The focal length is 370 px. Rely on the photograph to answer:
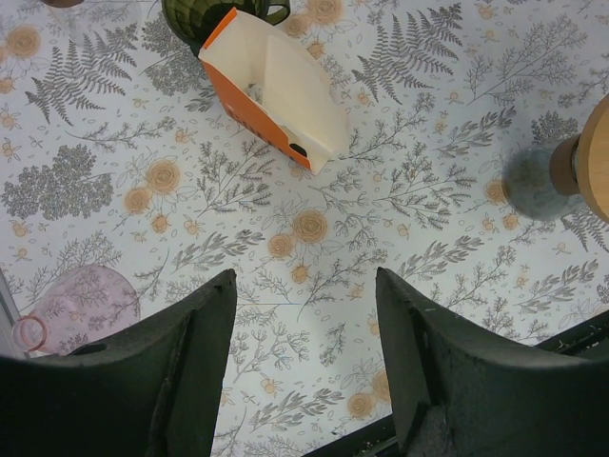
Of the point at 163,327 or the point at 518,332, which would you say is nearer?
the point at 163,327

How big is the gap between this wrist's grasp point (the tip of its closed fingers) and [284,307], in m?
0.29

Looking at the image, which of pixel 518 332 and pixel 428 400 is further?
pixel 518 332

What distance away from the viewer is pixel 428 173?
0.43 metres

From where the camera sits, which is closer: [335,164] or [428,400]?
[428,400]

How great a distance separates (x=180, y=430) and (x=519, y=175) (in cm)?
45.7

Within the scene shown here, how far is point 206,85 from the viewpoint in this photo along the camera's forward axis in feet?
1.45

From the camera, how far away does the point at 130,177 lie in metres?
0.44

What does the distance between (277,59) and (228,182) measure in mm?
155

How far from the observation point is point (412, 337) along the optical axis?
9.6 centimetres

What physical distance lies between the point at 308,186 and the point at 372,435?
294 millimetres

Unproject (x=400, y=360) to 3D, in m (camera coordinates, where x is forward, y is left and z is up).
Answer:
(0.110, -0.027, -0.039)

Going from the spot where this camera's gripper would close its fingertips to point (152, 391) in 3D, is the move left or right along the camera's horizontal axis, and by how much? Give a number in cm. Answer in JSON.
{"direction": "left", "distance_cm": 2.7}

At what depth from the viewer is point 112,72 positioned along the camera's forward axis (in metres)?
0.44

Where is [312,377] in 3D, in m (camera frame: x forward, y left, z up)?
(0.423, -0.003, -0.168)

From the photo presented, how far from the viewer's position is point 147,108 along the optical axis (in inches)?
17.32

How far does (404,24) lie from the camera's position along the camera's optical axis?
44.5cm

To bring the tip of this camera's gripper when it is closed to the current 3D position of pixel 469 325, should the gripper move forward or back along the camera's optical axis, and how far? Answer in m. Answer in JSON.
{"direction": "back", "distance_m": 0.057}

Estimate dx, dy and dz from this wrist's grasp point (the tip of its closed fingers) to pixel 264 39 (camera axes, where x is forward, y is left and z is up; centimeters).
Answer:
(17.3, 3.8, 18.5)

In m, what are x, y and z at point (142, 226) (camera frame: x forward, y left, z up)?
(0.433, 0.196, 0.004)

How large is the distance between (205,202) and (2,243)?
0.24 meters

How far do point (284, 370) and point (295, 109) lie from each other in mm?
283

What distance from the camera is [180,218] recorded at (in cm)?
43.3

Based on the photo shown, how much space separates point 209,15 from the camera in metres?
0.41

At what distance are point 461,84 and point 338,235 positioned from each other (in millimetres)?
233
